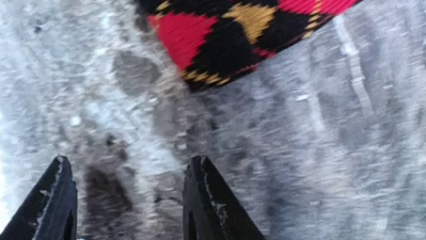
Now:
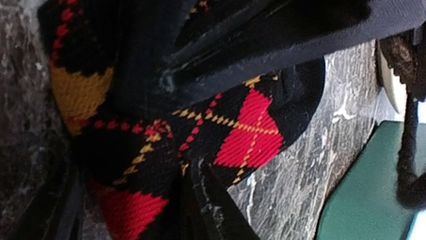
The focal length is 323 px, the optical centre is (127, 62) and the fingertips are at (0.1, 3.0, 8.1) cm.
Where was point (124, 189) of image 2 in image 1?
[168, 12]
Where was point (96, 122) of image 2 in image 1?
out of view
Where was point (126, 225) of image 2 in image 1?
[176, 49]
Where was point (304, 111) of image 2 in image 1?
out of view
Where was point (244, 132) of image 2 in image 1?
out of view
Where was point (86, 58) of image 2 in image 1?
out of view
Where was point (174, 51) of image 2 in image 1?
out of view
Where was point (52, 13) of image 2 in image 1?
out of view
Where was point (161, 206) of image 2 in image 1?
[208, 25]
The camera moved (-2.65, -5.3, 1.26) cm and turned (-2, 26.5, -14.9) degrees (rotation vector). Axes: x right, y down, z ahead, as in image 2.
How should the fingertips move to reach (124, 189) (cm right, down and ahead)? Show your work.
Match in image 1: (168, 12)
Lens distortion: small
Without the rotation = (168, 12) rotated by (2, -26.5, 14.9) degrees = (30, -9)
Parallax in y = -9 - 189 = -198 px
Pixels from centre = -9 - 62 = -71 px
Depth = (focal length · move down - pixels from centre · move ahead) / parallax = (323 · (-5.3) - (-71) · 1.26) / (-198) = (-1711.9 - (-89.46)) / (-198) = -1622.44 / (-198) = 8.2 cm
Right of the camera ≈ -0.1 cm
Down from the camera ≈ 3.4 cm
Offset = (right, down, depth) - fingertips = (-0.1, 3.4, 8.2) - (0.1, 3.0, 8.1) = (-0.2, 0.4, 0.1) cm
Between the fingers? yes
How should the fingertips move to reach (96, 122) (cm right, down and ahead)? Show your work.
Match in image 1: out of view, so can't triangulate
Depth by eye ≈ 8.1 cm
Right of the camera = (x - centre x) · depth / focal length = (96 - 127) · 8.1 / 323 = -0.8 cm
Down from the camera = (y - centre y) · depth / focal length = (122 - 62) · 8.1 / 323 = 1.5 cm
Offset = (right, down, depth) - fingertips = (-0.8, 1.5, 8.1) - (0.1, 3.0, 8.1) = (-0.9, -1.5, 0.0) cm
Between the fingers? maybe
